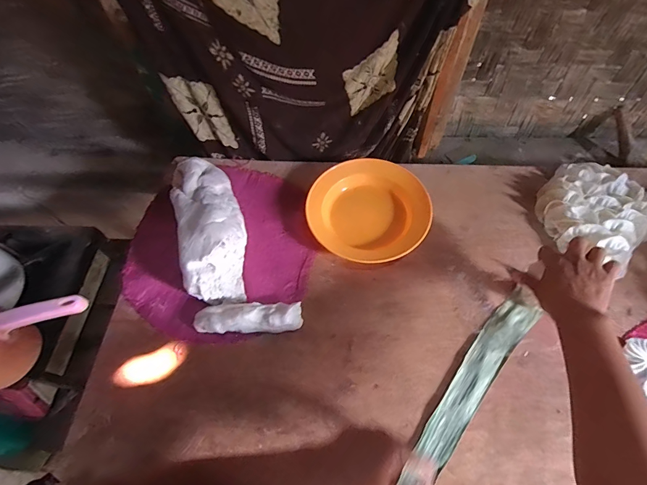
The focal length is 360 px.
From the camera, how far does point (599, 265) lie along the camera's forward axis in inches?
19.04

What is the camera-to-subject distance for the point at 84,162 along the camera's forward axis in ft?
3.018

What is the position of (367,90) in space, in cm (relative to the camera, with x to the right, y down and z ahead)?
(7.8, -26.7, 62.6)

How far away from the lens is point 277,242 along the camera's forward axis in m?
0.650

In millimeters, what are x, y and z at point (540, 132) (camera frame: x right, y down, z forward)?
(523, -265, 858)

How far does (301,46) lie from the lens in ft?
1.811

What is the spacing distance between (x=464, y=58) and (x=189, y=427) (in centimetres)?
74.2

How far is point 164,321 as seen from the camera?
576 millimetres

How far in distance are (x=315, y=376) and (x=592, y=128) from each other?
846 mm

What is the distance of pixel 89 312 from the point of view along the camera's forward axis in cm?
81.6

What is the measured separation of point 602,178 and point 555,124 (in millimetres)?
246

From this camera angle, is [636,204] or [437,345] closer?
[437,345]

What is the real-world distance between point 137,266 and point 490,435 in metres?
0.619

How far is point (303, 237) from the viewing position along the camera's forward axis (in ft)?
2.131

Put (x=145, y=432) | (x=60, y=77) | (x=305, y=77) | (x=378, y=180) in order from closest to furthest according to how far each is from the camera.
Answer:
(x=145, y=432) → (x=305, y=77) → (x=378, y=180) → (x=60, y=77)

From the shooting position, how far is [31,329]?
22.48 inches

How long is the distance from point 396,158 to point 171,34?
17.69 inches

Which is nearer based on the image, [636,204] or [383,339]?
[383,339]

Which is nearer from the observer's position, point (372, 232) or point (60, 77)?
point (372, 232)

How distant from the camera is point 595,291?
454 mm

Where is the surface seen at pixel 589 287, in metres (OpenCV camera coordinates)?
(0.341, 0.058, 0.457)

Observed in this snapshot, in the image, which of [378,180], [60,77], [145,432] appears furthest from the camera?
[60,77]

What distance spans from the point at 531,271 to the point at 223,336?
1.606 feet
